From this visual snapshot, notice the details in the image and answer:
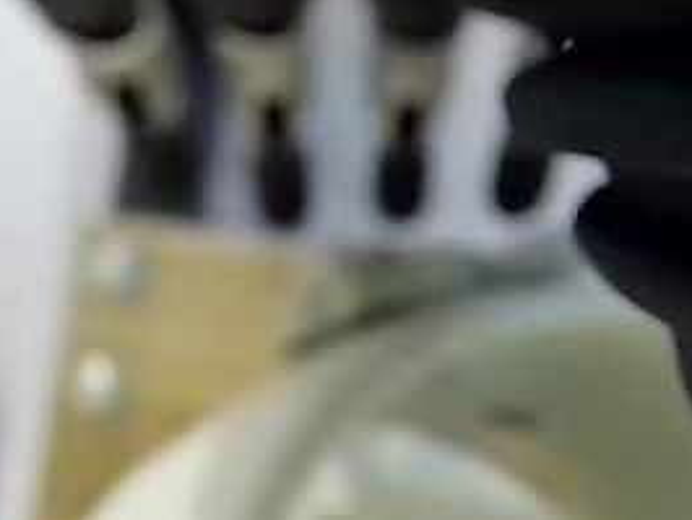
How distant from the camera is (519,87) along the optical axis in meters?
0.073

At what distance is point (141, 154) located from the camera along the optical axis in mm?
157

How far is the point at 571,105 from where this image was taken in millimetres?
67

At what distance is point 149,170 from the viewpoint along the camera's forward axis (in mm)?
165

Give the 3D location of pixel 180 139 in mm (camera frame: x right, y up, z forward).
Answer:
(-31, 23, 162)

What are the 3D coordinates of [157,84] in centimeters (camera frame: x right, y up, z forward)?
(-2.9, 2.7, 13.2)

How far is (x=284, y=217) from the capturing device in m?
0.190

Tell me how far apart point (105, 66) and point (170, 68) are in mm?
11

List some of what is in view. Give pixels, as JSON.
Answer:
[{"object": "strap", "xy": [318, 412]}]

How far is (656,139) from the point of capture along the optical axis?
0.061 m

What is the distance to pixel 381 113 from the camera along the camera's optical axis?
0.559 ft

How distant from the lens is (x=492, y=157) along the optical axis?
0.623 ft
